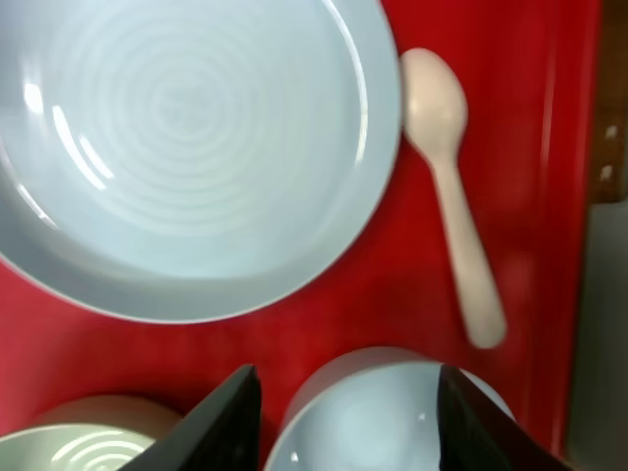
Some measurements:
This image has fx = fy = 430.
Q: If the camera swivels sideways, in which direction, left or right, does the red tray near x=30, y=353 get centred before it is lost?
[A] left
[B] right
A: A
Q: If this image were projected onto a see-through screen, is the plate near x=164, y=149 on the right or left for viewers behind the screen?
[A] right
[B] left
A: A
